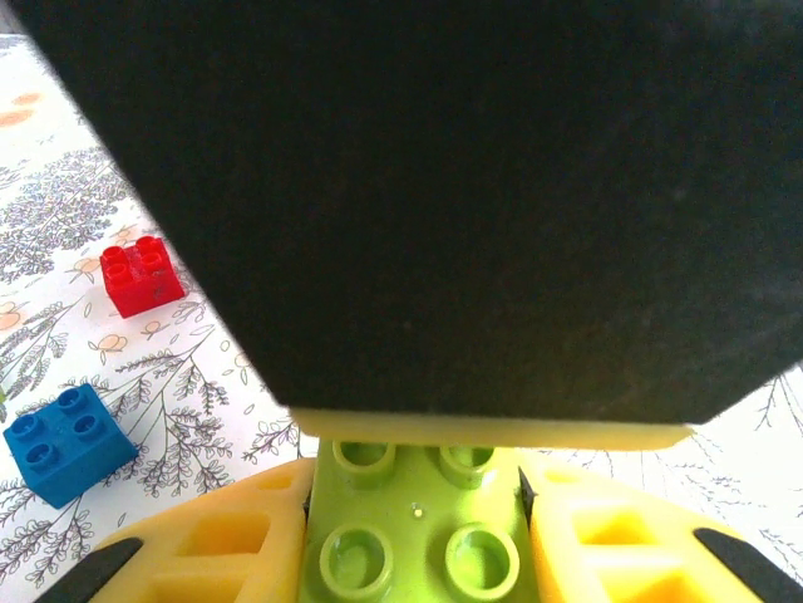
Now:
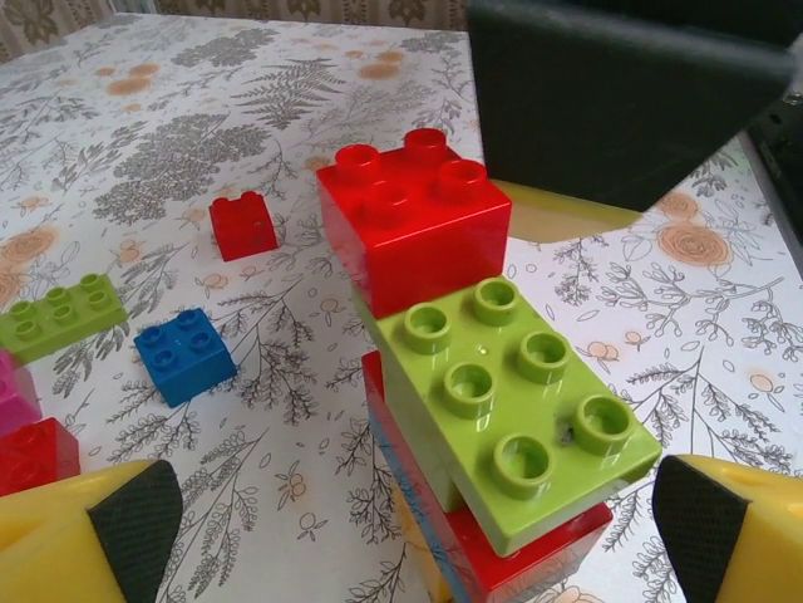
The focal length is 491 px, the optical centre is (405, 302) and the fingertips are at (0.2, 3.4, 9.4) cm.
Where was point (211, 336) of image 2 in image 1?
[100, 417]
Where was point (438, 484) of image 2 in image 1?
out of view
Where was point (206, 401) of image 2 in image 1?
[101, 494]
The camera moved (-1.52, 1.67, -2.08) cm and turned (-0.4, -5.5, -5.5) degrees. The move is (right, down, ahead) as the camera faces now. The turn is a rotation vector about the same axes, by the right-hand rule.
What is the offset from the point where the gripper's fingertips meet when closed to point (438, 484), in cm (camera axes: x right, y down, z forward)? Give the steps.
Match in image 1: out of view, so can't triangulate
Depth by eye ≈ 9.9 cm
Right of the camera = (x − centre x) × depth ÷ focal length = (438 − 405) × 9.9 ÷ 491 = 0.7 cm
Down from the camera = (y − centre y) × depth ÷ focal length = (484 − 302) × 9.9 ÷ 491 = 3.7 cm
Offset = (right, down, depth) − fingertips = (0.7, 3.7, 9.9) − (0.2, 3.4, 9.4) = (0.5, 0.3, 0.5) cm
If I closed now, would that point be between the fingertips? yes
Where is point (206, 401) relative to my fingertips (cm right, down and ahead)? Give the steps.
Match in image 1: (101, 494)
Lens distortion: small
Corrected for the turn = (101, 494) rotated by (0.4, 5.5, 5.5) degrees = (148, 454)
Disparity in x = 148 − 206 = -58 px
Pixels from centre = 148 − 405 = -257 px
Depth = (focal length × move right − pixels from centre × move ahead) ÷ disparity = (491 × (-1.52) − (-257) × (-2.08)) ÷ (-58) = (-746.32 − 534.56) ÷ (-58) = -1280.88 ÷ (-58) = 22.1 cm
Right of the camera = (x − centre x) × depth ÷ focal length = (206 − 405) × 22.1 ÷ 491 = -9.0 cm
Down from the camera = (y − centre y) × depth ÷ focal length = (401 − 302) × 22.1 ÷ 491 = 4.5 cm
Offset = (right, down, depth) − fingertips = (-9.0, 4.5, 22.1) − (0.2, 3.4, 9.4) = (-9.2, 1.1, 12.7) cm
If I closed now, would that point be between the fingertips? no
